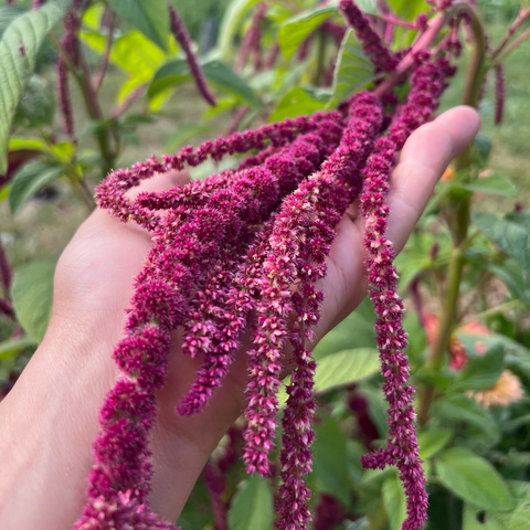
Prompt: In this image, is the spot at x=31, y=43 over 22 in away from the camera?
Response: nope

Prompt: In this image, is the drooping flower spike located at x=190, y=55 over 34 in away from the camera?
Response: nope

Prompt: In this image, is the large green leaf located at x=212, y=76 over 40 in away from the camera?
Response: nope

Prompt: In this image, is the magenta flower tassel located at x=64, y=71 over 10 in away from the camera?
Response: yep

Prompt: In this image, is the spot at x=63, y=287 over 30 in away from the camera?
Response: nope

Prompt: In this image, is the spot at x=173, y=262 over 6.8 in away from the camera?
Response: yep

